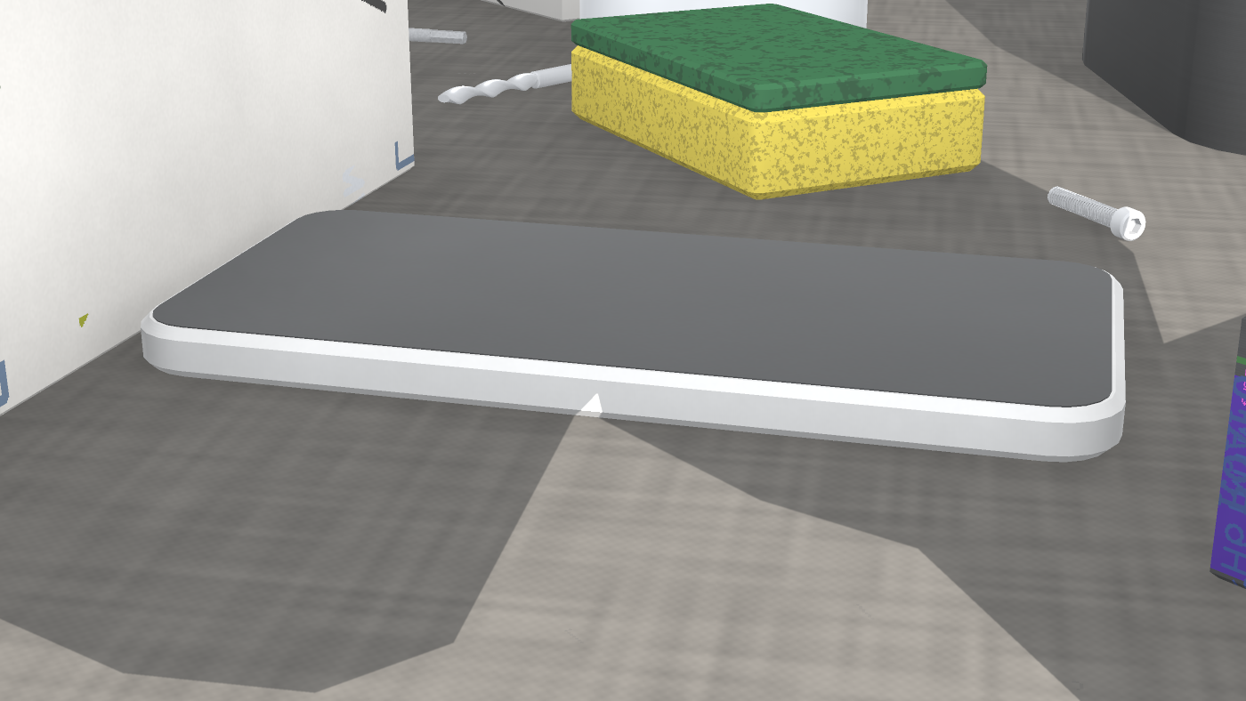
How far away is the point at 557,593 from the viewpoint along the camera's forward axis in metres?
0.208

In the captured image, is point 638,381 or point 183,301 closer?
point 638,381

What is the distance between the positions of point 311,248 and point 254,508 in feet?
0.300

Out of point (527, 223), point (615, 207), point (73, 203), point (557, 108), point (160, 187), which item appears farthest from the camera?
point (557, 108)

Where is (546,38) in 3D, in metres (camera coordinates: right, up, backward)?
(-0.024, 0.099, -0.559)

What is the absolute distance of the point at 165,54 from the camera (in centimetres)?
29.3

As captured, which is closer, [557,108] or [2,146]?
[2,146]

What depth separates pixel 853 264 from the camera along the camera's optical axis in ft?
0.996

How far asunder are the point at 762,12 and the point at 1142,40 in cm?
10.0

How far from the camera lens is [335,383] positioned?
0.878ft

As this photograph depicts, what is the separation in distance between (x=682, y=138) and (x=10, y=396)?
0.589 feet

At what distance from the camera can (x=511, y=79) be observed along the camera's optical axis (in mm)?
479

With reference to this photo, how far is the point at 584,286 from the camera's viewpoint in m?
0.292

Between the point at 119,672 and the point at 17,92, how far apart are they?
0.336ft

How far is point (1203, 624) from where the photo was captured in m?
0.201

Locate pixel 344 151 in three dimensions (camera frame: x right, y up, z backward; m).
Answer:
(-0.058, 0.041, -0.364)

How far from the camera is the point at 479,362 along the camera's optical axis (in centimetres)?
26.1
